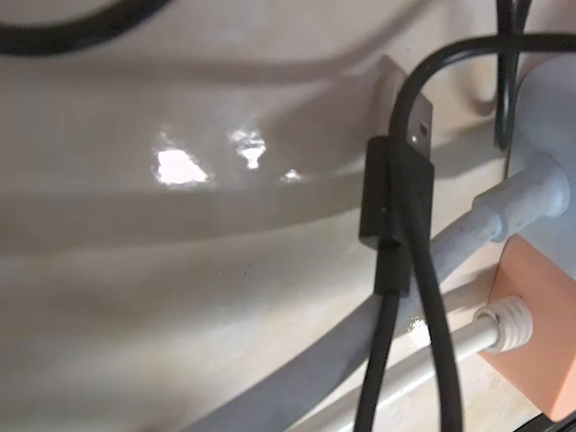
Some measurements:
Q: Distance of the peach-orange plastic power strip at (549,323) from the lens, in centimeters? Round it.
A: 12 centimeters.
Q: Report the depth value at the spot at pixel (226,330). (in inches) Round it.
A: 4 inches.
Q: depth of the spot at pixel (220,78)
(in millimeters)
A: 74 millimeters.
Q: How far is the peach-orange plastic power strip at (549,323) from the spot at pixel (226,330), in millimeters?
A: 81 millimeters.
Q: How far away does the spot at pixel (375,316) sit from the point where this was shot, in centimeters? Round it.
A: 7 centimeters.
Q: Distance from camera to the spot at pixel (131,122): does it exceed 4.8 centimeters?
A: Yes.
